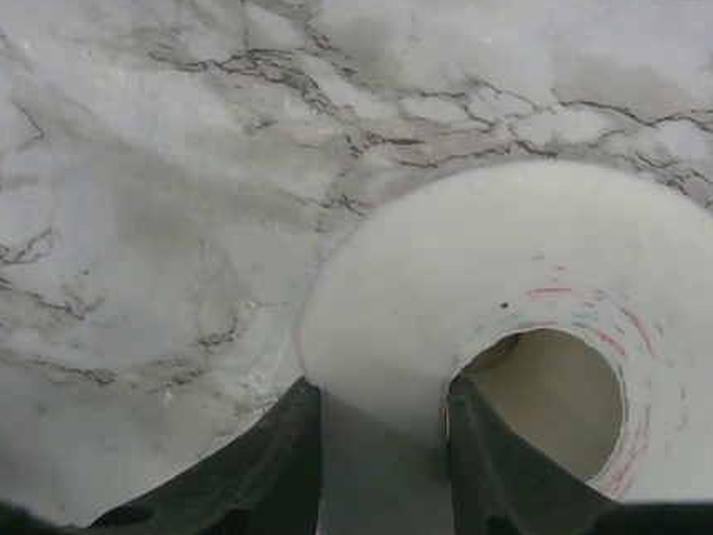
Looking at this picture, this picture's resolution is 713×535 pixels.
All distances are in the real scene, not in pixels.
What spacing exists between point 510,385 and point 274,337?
11.8cm

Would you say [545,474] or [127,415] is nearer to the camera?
[545,474]

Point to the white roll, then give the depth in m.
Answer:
(662,320), 0.137 m

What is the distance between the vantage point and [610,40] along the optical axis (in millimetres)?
242

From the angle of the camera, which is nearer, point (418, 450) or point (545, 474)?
point (545, 474)

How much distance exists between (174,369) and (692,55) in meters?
0.23

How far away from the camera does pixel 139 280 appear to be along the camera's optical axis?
26.0 centimetres

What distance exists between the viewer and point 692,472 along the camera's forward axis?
0.14 metres

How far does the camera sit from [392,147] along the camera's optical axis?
0.820 ft

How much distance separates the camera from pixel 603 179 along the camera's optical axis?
0.434ft

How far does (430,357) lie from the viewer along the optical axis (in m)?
0.14

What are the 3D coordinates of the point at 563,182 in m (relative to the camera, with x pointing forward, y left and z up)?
(0.134, -0.043, 0.018)

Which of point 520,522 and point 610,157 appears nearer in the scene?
point 520,522

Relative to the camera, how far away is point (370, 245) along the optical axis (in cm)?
14.1

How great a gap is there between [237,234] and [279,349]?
0.155 feet

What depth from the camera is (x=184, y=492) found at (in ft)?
0.28

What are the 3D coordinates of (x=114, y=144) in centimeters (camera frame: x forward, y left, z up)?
(25.6, 9.0, 4.6)

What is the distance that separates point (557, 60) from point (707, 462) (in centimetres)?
16.0
